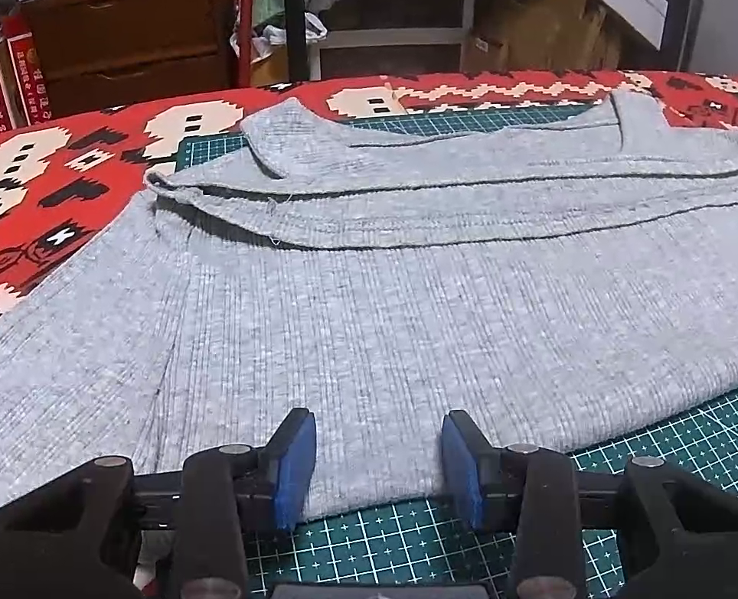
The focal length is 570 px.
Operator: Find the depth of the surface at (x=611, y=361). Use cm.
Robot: I'd say 19.6 cm.
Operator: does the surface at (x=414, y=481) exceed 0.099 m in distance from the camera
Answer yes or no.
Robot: Yes.
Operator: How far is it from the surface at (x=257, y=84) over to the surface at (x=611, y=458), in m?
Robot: Just about 1.255 m.
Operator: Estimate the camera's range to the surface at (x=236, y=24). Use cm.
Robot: Close to 118.1 cm.
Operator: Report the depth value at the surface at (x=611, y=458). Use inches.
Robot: Roughly 6.5 in.
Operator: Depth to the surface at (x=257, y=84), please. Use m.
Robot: Around 1.243 m.
